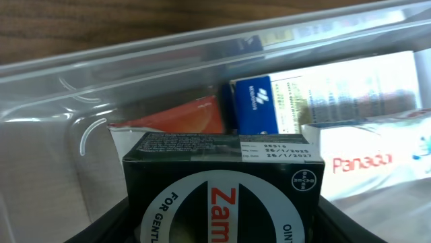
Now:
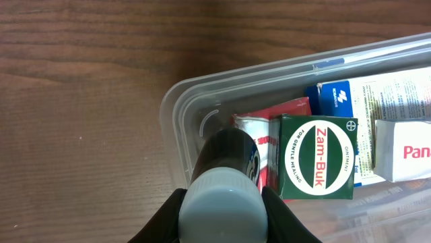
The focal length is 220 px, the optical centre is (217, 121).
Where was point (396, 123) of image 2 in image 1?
[322, 130]
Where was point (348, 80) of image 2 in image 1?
[269, 76]
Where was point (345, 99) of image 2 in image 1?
[265, 99]
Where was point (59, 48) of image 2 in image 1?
out of view
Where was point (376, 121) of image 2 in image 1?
[304, 126]
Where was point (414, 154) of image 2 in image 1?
[344, 167]
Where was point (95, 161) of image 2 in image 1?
out of view
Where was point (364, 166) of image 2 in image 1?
hidden
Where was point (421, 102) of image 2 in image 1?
[353, 101]
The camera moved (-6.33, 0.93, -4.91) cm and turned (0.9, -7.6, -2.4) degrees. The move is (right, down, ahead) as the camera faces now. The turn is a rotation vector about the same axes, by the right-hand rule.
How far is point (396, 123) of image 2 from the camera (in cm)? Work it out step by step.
Match in image 1: (322, 130)
Lens distortion: small
Without the rotation = (322, 130) rotated by (-0.9, 7.6, 2.4) degrees = (360, 140)
Shift in x = 360 − 396 = -36 px
Pixels from centre = 360 − 217 = 143 px
Depth = (focal length × move right − pixels from centre × move ahead) / shift = (220 × (-6.33) − 143 × (-4.91)) / (-36) = (-1392.6 − (-702.13)) / (-36) = -690.47 / (-36) = 19.2 cm
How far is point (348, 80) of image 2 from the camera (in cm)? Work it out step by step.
Match in image 1: (269, 76)
Lens distortion: small
Without the rotation = (269, 76) rotated by (-0.9, 7.6, 2.4) degrees = (303, 81)
Shift in x = 303 − 348 = -45 px
Pixels from centre = 303 − 217 = 86 px
Depth = (focal length × move right − pixels from centre × move ahead) / shift = (220 × (-6.33) − 86 × (-4.91)) / (-45) = (-1392.6 − (-422.26)) / (-45) = -970.34 / (-45) = 21.6 cm
